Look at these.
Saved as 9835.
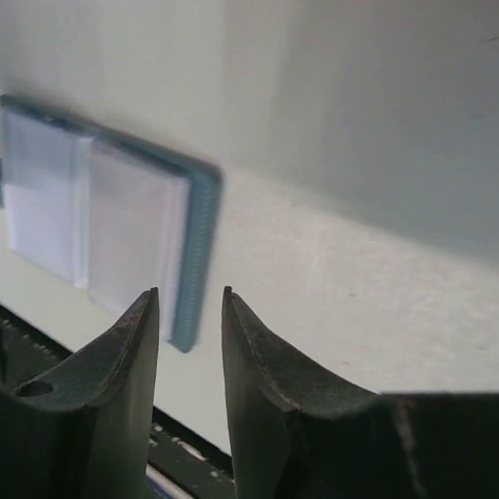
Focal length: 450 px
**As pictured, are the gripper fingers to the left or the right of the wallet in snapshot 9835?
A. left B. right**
B. right

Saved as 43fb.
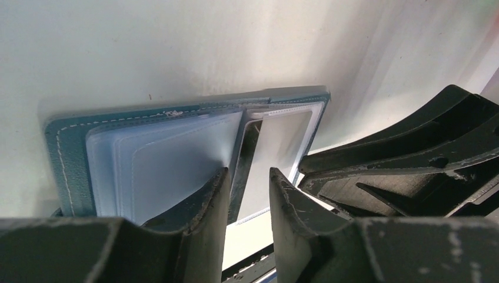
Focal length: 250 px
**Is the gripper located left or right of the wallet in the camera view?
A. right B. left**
A. right

